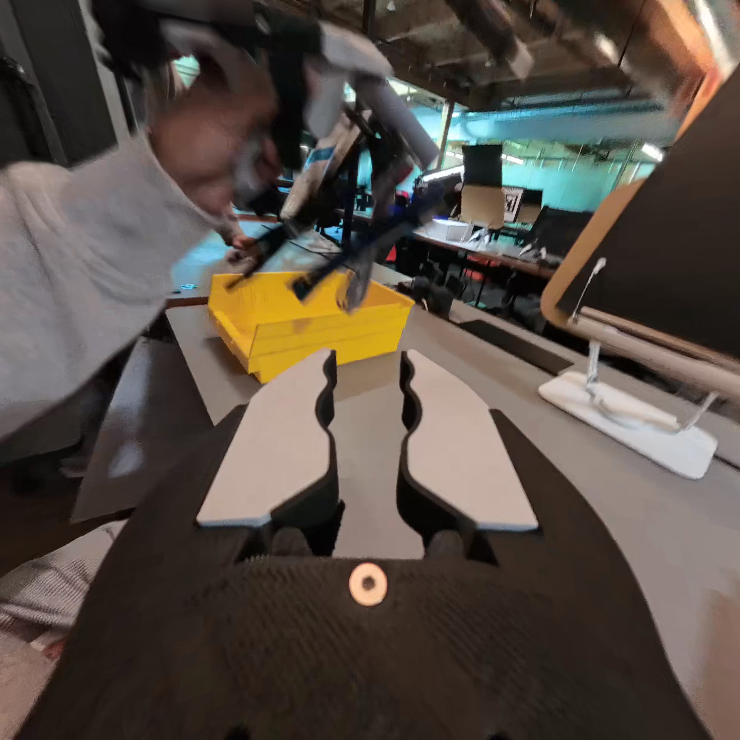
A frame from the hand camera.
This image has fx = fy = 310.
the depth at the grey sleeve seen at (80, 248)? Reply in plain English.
That's 7.8 in.
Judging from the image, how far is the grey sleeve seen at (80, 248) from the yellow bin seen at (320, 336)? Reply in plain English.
Best guess: 11.3 in.
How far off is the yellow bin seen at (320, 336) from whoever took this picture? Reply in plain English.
Around 18.1 in.
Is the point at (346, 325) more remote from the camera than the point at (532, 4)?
nope
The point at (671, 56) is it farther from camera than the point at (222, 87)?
yep
